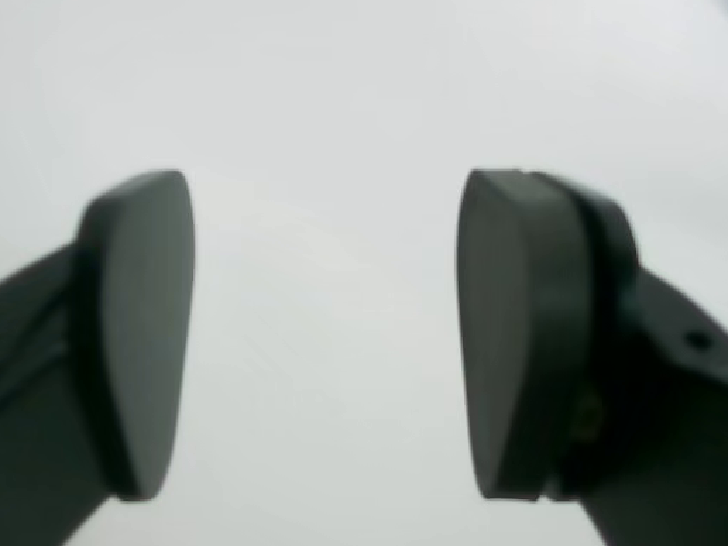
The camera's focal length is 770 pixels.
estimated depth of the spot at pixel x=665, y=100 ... 23.4 cm
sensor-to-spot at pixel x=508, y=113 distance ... 24.3 cm
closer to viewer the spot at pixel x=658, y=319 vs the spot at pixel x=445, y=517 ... the spot at pixel x=658, y=319
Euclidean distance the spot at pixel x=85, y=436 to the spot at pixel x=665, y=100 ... 20.3 cm
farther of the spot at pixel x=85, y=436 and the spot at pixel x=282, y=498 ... the spot at pixel x=282, y=498
